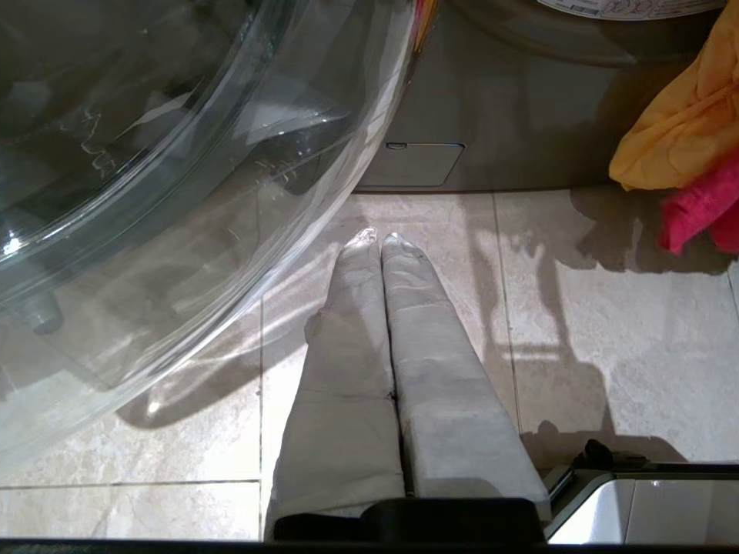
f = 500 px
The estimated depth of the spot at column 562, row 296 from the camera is 724 mm.
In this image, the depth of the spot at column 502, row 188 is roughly 742 mm.
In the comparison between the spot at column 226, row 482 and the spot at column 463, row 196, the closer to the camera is the spot at column 226, row 482.
